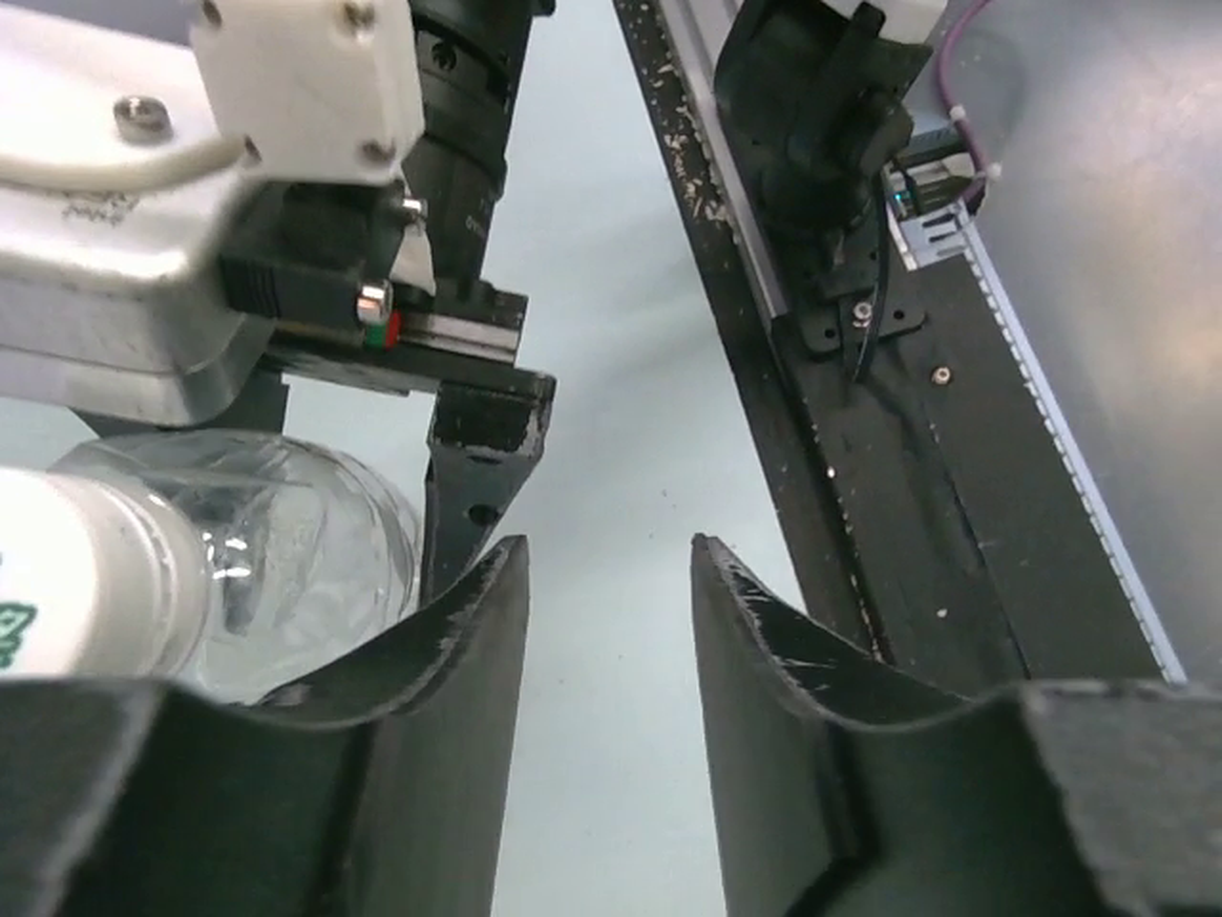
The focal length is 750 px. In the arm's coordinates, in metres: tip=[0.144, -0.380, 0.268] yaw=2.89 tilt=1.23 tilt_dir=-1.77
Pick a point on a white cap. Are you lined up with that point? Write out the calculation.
White cap: at (104, 564)
Going straight down, the gripper lands at: (690, 660)
Offset right in the image ≈ -0.042 m
Offset up in the image ≈ -0.017 m (measured parallel to the ground, though from here the point appears above the landing spot)
Image right, in the arm's axes = (cos(yaw), sin(yaw)) = (cos(2.89), sin(2.89)) = (-0.969, 0.249)
Image up, in the arm's axes = (-sin(yaw), cos(yaw)) = (-0.249, -0.969)
Move = offset right * image right + offset up * image up = -0.042 * (-0.969, 0.249) + (-0.017) * (-0.249, -0.969) = (0.045, 0.006) m
New position = tip + move = (0.144, -0.380) + (0.045, 0.006) = (0.189, -0.374) m
Length of the move = sqrt(0.045^2 + 0.006^2) = 0.045 m
Lined up (within 0.02 m)? 0.045 >= 0.02, so no
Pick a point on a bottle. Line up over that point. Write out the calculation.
Bottle: at (222, 562)
Going straight down, the gripper lands at: (690, 660)
Offset right in the image ≈ -0.047 m
Offset up in the image ≈ -0.012 m (measured parallel to the ground, though from here the point appears above the landing spot)
Image right, in the arm's axes = (cos(yaw), sin(yaw)) = (cos(2.89), sin(2.89)) = (-0.969, 0.249)
Image up, in the arm's axes = (-sin(yaw), cos(yaw)) = (-0.249, -0.969)
Move = offset right * image right + offset up * image up = -0.047 * (-0.969, 0.249) + (-0.012) * (-0.249, -0.969) = (0.049, 0.000) m
New position = tip + move = (0.144, -0.380) + (0.049, 0.000) = (0.193, -0.380) m
Length of the move = sqrt(0.049^2 + 0.000^2) = 0.049 m
Lined up before moving (within 0.02 m)? 0.049 >= 0.02, so no
